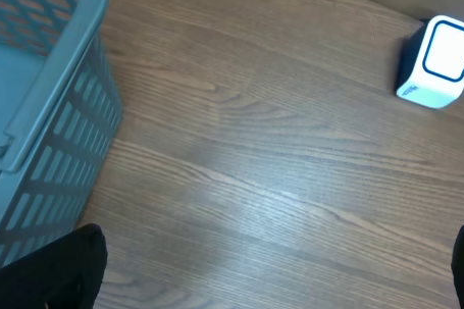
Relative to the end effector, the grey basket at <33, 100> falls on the left.
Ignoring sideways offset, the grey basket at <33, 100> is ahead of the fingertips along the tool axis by 11 centimeters.
